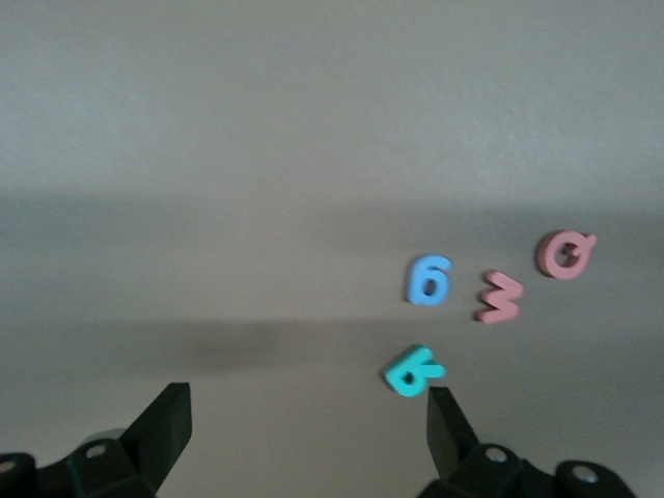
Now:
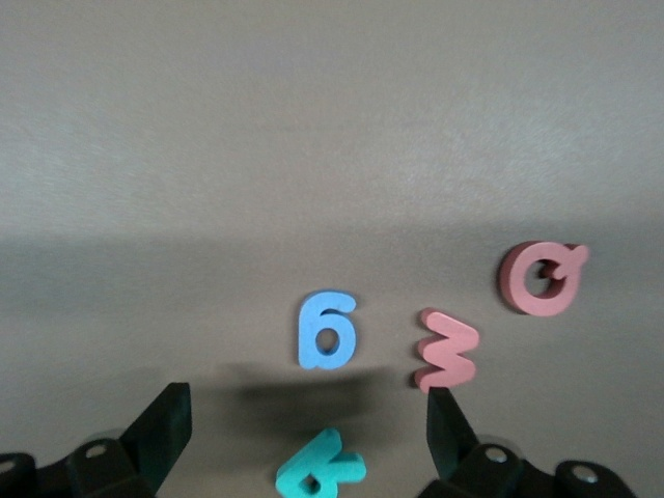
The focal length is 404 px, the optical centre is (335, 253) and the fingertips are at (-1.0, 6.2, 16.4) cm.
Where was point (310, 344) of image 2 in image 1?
[418, 288]
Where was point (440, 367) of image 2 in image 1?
[496, 307]
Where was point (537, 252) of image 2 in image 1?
[564, 237]
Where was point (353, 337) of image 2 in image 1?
[446, 286]
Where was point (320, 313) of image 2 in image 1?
[426, 269]
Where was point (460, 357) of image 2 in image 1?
[509, 302]
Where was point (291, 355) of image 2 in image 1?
[402, 294]
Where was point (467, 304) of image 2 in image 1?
[515, 267]
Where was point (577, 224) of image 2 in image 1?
[587, 217]
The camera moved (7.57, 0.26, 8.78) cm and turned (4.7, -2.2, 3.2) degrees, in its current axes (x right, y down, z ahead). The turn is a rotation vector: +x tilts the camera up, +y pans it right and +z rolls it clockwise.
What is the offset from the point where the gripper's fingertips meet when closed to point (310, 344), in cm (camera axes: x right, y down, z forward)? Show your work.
In image 1: (418, 288)
Lens distortion: small
Corrected for the turn = (418, 288) rotated by (-4.7, 2.2, -3.2) degrees = (438, 317)
Parallax in x = 438 - 310 = 128 px
Pixels from centre = 438 - 335 = 103 px
Depth = (focal length * move right - pixels from centre * move ahead) / parallax = (404 * 7.57 - 103 * 8.78) / 128 = (3058.28 - 904.34) / 128 = 2153.94 / 128 = 16.8 cm
Right of the camera = (x - centre x) * depth / focal length = (310 - 335) * 16.8 / 404 = -1.0 cm
Down from the camera = (y - centre y) * depth / focal length = (344 - 253) * 16.8 / 404 = 3.8 cm
Offset = (right, down, depth) - fingertips = (-1.0, 3.8, 16.8) - (-1.0, 6.2, 16.4) = (0.0, -2.4, 0.4) cm
Between the fingers? no
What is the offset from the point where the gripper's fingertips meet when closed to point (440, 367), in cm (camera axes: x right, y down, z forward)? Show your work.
In image 1: (496, 307)
Lens distortion: small
Corrected for the turn = (496, 307) rotated by (-4.7, 2.2, -3.2) degrees = (520, 332)
Parallax in x = 520 - 440 = 80 px
Pixels from centre = 520 - 335 = 185 px
Depth = (focal length * move right - pixels from centre * move ahead) / parallax = (404 * 7.57 - 185 * 8.78) / 80 = (3058.28 - 1624.3) / 80 = 1433.98 / 80 = 17.9 cm
Right of the camera = (x - centre x) * depth / focal length = (440 - 335) * 17.9 / 404 = 4.7 cm
Down from the camera = (y - centre y) * depth / focal length = (367 - 253) * 17.9 / 404 = 5.1 cm
Offset = (right, down, depth) - fingertips = (4.7, 5.1, 17.9) - (-1.0, 6.2, 16.4) = (5.7, -1.1, 1.5) cm
Between the fingers? no
